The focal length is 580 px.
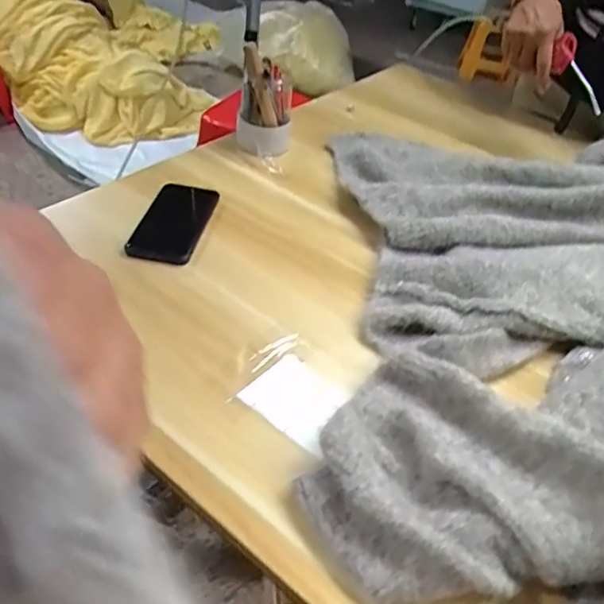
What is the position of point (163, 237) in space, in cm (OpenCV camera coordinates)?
(-17.9, -8.4, 75.0)

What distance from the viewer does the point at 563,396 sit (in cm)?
51.8

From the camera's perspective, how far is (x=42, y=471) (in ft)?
0.29

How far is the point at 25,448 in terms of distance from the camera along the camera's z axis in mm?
89

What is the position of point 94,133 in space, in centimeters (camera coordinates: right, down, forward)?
(-77.7, -63.2, 216.9)

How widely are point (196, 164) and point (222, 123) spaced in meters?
0.83

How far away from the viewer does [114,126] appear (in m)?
2.14

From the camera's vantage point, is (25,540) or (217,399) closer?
(25,540)

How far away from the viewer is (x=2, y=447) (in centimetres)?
8.8

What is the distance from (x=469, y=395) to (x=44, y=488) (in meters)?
0.47

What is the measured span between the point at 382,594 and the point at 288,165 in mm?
628

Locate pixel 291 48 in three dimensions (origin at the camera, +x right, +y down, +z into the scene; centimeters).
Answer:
(-4.8, -113.8, 260.7)

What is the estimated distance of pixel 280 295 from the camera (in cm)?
67.5

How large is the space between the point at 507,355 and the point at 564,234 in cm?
22.9

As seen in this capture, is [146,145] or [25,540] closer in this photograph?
[25,540]

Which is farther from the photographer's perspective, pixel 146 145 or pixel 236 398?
pixel 146 145

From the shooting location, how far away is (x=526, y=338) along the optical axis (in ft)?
2.00

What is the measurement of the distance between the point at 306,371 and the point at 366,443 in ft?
0.42

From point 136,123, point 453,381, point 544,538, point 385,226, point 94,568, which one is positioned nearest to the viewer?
point 94,568

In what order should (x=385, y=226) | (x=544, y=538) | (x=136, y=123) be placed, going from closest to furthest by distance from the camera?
(x=544, y=538)
(x=385, y=226)
(x=136, y=123)

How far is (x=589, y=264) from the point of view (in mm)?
679

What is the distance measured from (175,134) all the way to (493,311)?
6.429 ft

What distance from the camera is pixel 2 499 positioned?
8.7cm
